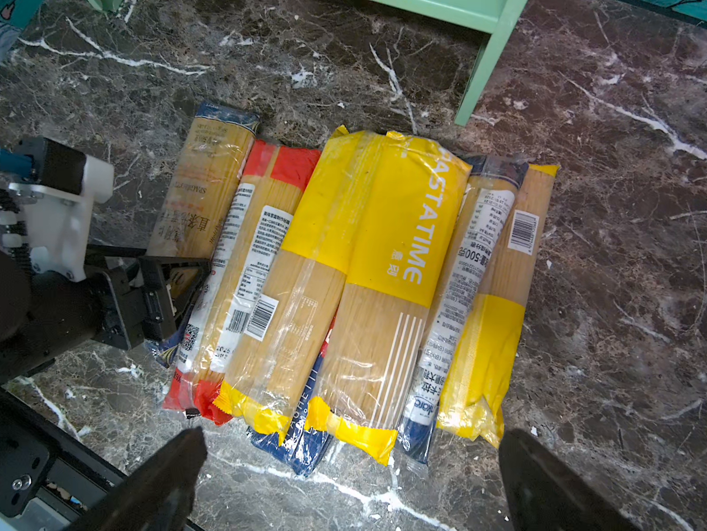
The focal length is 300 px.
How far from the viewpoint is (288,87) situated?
1.235ft

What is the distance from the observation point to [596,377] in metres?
0.29

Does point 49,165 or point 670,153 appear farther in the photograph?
point 670,153

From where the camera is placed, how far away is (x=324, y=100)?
0.37 metres

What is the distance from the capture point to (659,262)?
12.24 inches

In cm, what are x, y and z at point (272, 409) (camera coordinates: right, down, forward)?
(-7.1, 11.9, 25.8)

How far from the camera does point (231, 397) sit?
0.893 feet

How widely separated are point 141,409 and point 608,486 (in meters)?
0.47

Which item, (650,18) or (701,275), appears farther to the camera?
(650,18)

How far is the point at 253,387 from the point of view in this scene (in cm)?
26.6

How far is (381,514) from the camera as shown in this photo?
0.922 feet

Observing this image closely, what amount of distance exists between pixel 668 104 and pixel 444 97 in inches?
9.64

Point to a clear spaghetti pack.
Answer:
(205, 184)

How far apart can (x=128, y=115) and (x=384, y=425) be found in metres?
0.46

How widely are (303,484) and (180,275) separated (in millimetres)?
226

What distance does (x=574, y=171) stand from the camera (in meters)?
0.33

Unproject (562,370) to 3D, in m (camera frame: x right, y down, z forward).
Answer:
(0.208, 0.098, 0.296)

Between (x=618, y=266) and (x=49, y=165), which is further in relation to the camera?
(x=618, y=266)
